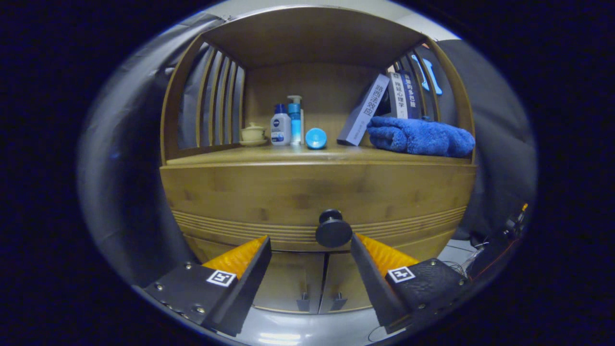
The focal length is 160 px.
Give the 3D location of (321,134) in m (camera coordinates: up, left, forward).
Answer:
(0.075, -0.014, 0.220)

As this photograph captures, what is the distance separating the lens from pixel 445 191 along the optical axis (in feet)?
0.55

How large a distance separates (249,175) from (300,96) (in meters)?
0.39

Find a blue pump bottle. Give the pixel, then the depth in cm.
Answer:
(295, 120), 42.5 cm

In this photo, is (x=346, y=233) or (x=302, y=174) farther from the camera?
(x=302, y=174)

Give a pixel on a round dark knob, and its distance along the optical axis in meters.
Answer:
(333,229), 0.139 meters

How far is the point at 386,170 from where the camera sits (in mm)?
160

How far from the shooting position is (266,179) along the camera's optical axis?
0.547 ft

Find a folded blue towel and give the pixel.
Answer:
(423, 137)

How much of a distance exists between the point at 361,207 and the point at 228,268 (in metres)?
0.15

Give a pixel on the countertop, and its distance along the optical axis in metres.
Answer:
[269,154], 0.176 metres

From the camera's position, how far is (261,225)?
0.18m

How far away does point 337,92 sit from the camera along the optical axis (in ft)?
1.52

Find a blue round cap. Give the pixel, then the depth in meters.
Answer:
[315,138], 0.218 meters

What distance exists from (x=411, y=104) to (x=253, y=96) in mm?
508

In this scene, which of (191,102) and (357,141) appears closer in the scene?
(357,141)

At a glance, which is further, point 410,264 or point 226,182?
point 226,182

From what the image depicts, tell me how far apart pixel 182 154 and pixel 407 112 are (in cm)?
51.6

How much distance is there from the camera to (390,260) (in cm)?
8.7

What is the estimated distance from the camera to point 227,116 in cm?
37.8

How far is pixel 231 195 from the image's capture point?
0.570ft

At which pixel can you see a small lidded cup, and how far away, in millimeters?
[253,133], 410 millimeters

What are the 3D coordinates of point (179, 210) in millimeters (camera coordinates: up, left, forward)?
(-58, 216, 185)
